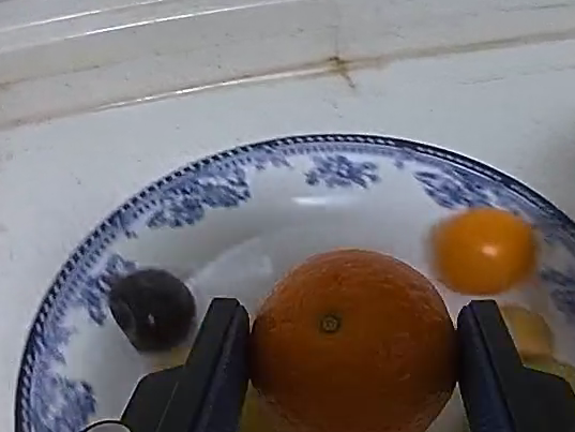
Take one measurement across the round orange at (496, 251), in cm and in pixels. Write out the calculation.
True size ≈ 3.8 cm
Opposite edges: (430, 251), (535, 251)
Size in the image = 535 − 430 = 105 px
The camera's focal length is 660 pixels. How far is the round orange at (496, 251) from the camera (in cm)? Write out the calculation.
Distance from the camera = focal length × true size / size in the image = 660 × 3.8 / 105 = 23.9 cm
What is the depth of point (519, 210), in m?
0.255
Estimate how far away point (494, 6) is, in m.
0.341
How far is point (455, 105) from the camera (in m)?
0.320
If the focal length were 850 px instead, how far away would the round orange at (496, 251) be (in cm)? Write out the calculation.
Distance from the camera = focal length × true size / size in the image = 850 × 3.8 / 105 = 30.8 cm
